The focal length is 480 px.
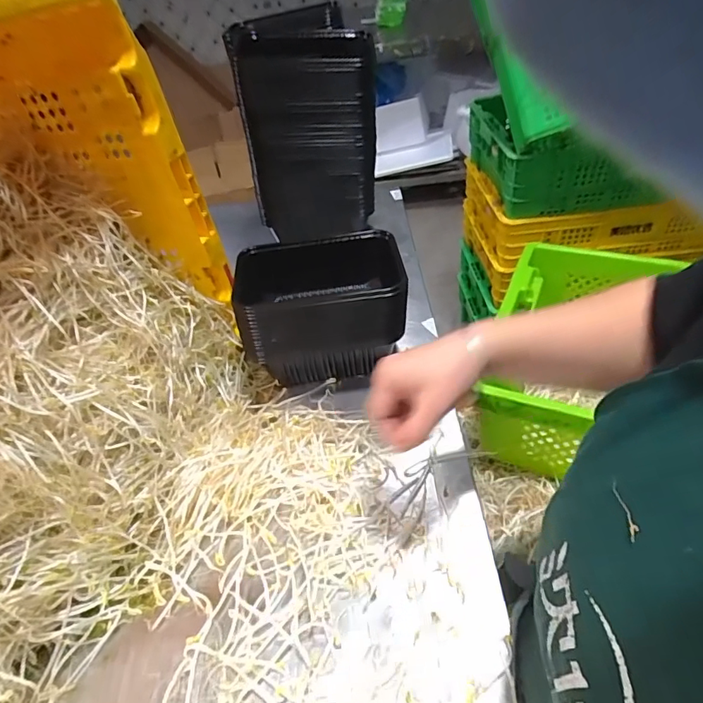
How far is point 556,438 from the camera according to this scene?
0.653m

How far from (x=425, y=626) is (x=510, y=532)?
319mm

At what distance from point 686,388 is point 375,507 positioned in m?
0.302

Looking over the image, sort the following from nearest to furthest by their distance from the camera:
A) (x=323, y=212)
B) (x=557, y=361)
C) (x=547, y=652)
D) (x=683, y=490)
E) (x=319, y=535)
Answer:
(x=683, y=490) < (x=547, y=652) < (x=557, y=361) < (x=319, y=535) < (x=323, y=212)

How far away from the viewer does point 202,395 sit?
542 mm

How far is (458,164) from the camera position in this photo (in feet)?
8.195

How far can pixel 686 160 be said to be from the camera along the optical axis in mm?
970

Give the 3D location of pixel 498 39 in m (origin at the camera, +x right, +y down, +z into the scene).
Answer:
(0.225, -0.478, 0.739)

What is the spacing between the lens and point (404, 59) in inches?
86.36

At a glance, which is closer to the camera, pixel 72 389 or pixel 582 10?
pixel 72 389

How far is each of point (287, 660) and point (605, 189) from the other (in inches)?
40.36

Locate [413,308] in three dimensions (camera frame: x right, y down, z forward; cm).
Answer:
(8.5, -6.0, 66.3)

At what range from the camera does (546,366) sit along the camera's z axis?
1.198ft

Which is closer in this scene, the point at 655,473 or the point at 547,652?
the point at 655,473

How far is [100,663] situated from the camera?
1.256 ft

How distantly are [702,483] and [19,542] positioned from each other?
0.453 m

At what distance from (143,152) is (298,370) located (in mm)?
283

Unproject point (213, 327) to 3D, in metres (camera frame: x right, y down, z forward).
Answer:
(-0.169, -0.030, 0.592)

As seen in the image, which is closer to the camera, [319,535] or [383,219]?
[319,535]

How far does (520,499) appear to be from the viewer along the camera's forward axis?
683 mm

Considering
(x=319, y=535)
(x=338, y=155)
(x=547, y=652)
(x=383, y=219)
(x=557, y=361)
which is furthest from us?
(x=383, y=219)

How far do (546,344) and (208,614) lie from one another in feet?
1.128

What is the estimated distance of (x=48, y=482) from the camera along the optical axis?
395mm
